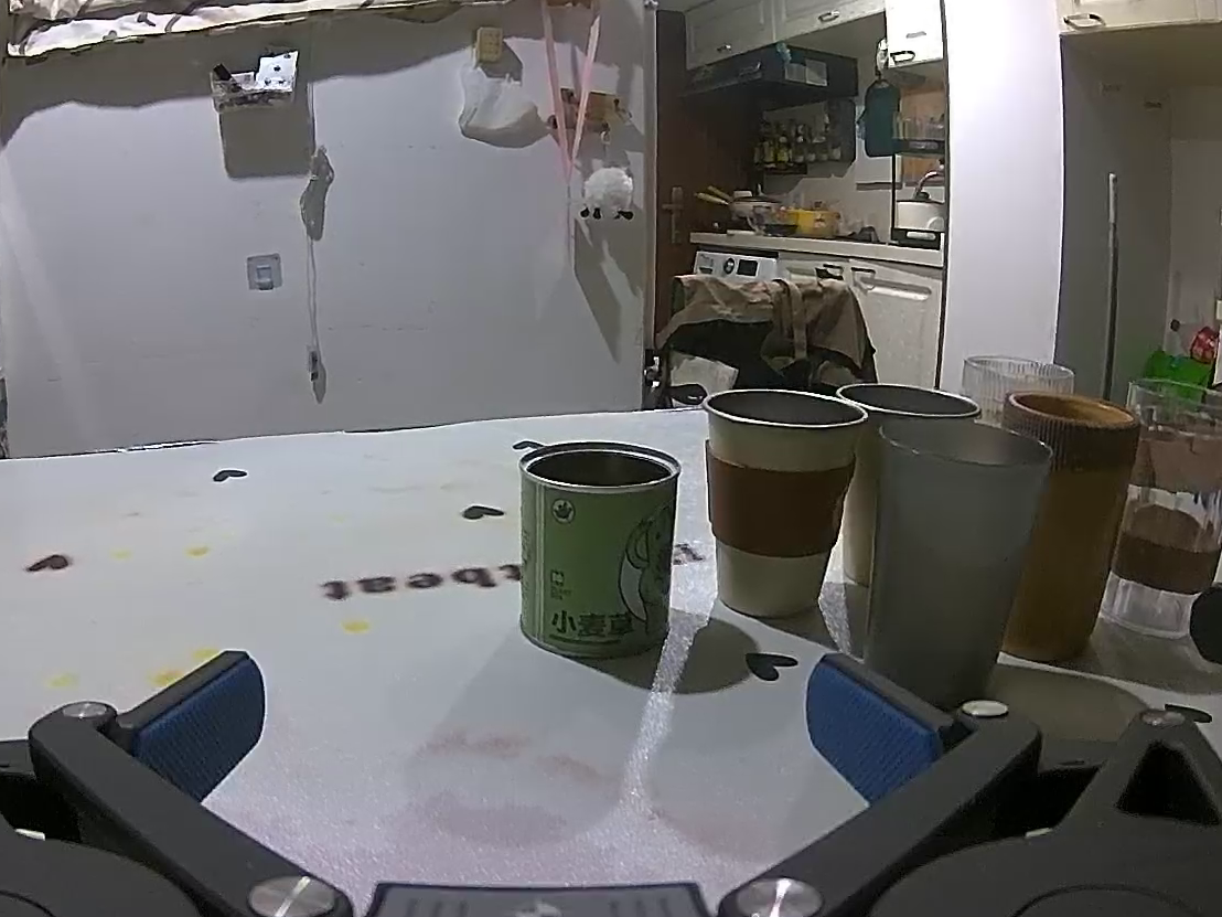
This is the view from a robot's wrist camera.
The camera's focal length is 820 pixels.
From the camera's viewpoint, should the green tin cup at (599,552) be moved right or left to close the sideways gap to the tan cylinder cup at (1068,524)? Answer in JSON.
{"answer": "right"}
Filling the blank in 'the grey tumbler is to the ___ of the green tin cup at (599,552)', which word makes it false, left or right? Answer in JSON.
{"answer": "left"}
